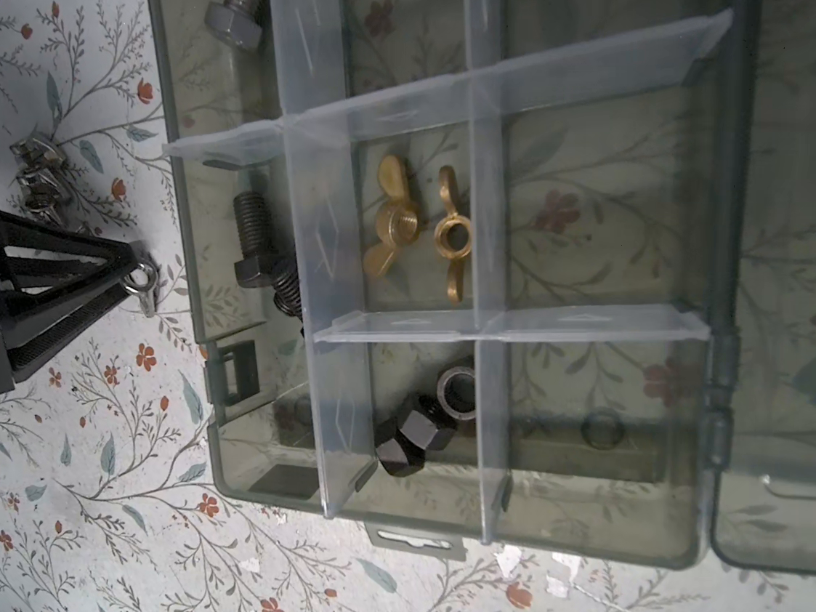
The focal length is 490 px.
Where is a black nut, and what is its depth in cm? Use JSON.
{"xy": [403, 459], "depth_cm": 21.7}
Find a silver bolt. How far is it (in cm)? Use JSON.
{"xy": [229, 20], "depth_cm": 20.6}
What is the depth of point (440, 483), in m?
0.22
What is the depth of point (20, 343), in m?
0.23
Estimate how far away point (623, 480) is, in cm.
20.4
